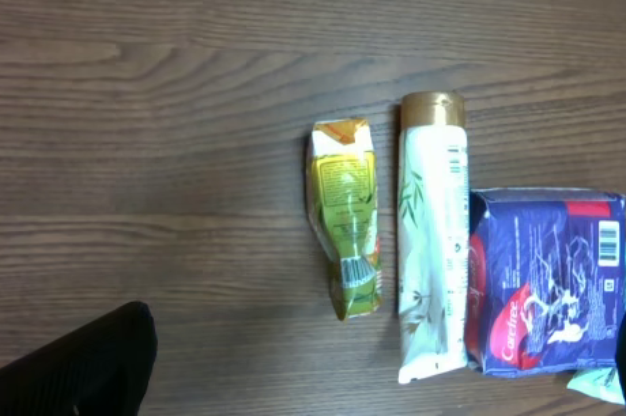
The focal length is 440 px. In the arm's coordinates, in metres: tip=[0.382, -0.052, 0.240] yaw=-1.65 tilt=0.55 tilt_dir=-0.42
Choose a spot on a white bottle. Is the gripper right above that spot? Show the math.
White bottle: at (433, 169)
Spot straight below the gripper: (309, 235)
Gap right in the image ≈ 0.081 m
Gap up in the image ≈ 0.050 m
Image right, in the arm's axes = (cos(yaw), sin(yaw)) = (cos(-1.65), sin(-1.65)) = (-0.079, -0.997)
Image up, in the arm's axes = (-sin(yaw), cos(yaw)) = (0.997, -0.079)
Move = gap right × image right + gap up × image up = 0.081 × (-0.079, -0.997) + 0.050 × (0.997, -0.079) = (0.043, -0.085) m
Target = tip + move = (0.382, -0.052) + (0.043, -0.085) = (0.425, -0.137) m
Distance to move = √(0.043² + (-0.085)²) = 0.095 m
Lined up (within 0.02 m)? 0.095 ≥ 0.02, so no
